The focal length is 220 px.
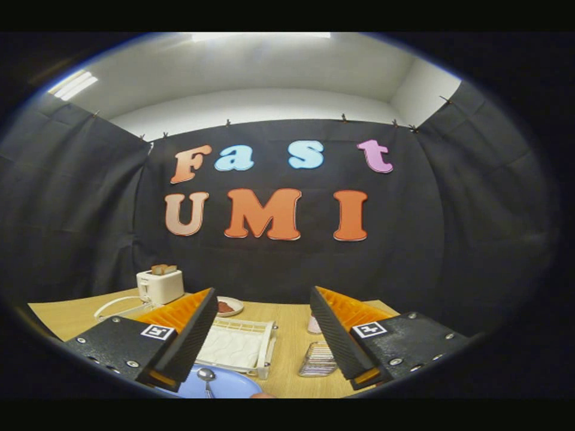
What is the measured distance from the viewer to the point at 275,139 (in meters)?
0.870

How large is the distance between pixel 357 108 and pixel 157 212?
4.711 ft

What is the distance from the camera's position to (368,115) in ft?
4.297

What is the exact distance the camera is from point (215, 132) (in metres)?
0.927

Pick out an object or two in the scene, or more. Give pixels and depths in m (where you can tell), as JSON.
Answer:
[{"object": "small dish", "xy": [232, 303], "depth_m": 0.625}, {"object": "basket", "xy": [317, 359]}, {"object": "dish rack", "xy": [239, 345], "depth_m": 0.380}, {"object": "toaster", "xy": [160, 284], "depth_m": 0.594}, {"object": "plate", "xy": [223, 383]}]

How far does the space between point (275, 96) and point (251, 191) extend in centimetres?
95.1

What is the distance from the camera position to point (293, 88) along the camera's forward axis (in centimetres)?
137.5

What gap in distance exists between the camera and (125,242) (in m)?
0.854

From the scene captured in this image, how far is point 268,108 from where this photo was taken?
1335mm

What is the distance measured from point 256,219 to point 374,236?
17.47 inches

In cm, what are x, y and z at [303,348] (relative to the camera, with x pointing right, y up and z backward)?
(3.9, -27.4, -39.0)

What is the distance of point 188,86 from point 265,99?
644 mm

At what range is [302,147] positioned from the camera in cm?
84.6

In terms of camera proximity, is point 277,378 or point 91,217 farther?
point 91,217

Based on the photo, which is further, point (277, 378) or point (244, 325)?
point (244, 325)

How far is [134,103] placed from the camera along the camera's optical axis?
1.274 meters

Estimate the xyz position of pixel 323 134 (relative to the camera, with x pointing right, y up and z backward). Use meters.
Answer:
(0.155, 0.347, -0.849)

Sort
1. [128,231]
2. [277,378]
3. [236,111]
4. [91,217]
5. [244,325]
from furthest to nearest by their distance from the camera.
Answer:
[236,111]
[128,231]
[91,217]
[244,325]
[277,378]
